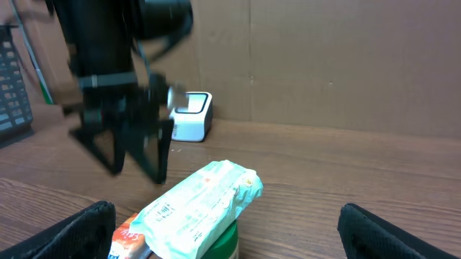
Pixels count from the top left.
Say the depth of the tissue packet at (183, 221).
That's 189 millimeters.
Lateral offset, tool tip to the tissue packet at (183, 221)?
Roughly 37 millimeters to the left.
